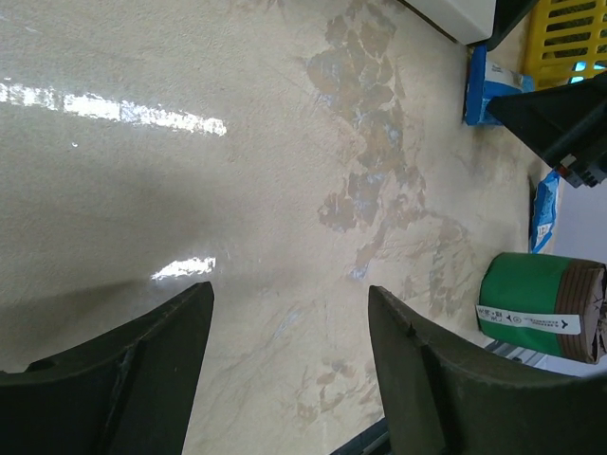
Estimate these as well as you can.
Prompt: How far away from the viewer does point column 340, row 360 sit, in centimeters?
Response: 26.7 centimeters

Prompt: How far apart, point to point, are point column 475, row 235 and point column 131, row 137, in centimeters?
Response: 35.9 centimeters

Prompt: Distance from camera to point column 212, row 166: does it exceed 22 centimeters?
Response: No

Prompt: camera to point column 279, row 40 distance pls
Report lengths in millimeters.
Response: 187 millimeters

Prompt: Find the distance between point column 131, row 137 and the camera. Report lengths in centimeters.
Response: 14.6 centimeters

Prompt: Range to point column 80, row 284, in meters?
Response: 0.142 meters

